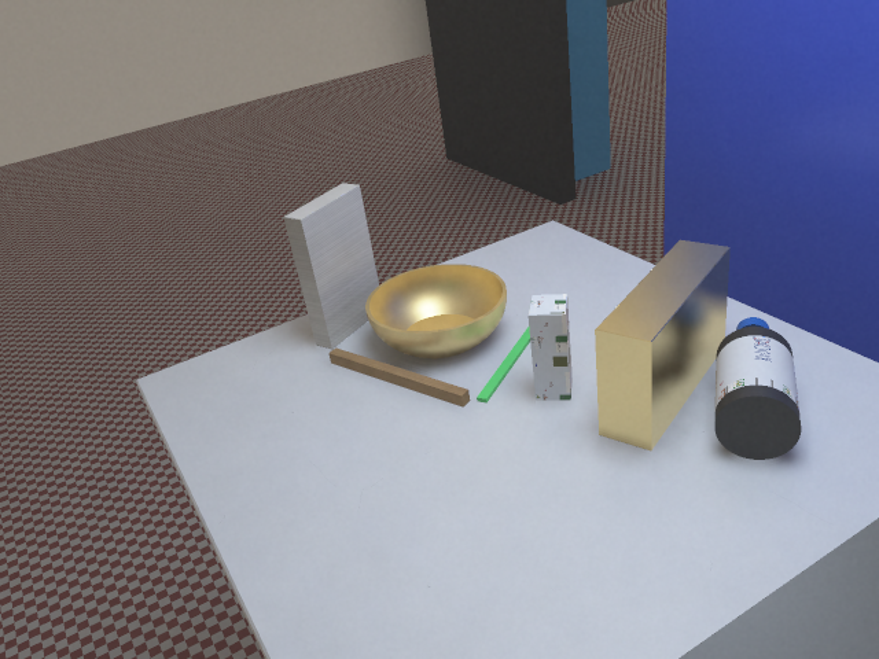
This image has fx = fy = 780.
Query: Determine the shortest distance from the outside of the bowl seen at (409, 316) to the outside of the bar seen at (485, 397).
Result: approximately 27 mm
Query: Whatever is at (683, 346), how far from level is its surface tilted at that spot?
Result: approximately 90°
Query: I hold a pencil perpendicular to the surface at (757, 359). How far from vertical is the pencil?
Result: approximately 1°
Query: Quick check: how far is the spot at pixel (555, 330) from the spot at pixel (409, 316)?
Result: approximately 247 mm
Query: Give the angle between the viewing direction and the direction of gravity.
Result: approximately 60°
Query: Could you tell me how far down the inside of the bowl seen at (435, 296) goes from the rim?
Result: approximately 49 mm
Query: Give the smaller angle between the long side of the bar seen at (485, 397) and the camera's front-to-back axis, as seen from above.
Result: approximately 32°
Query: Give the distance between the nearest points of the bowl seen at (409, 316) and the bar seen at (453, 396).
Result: approximately 19 mm
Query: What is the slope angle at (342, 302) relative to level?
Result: approximately 90°
